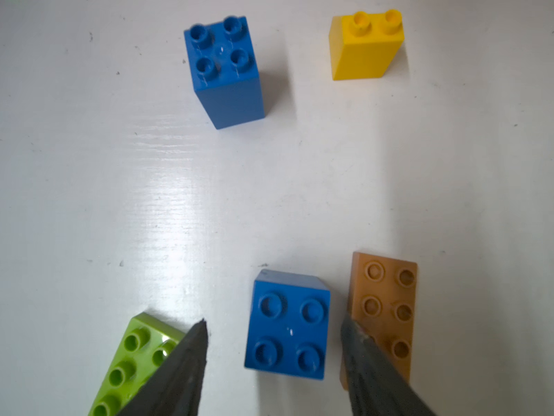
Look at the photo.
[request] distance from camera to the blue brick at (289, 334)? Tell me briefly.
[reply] 9.8 cm from the camera.
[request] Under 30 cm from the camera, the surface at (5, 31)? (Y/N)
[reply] Y
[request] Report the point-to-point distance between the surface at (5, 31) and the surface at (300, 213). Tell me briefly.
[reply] Around 22.4 cm, point to point.
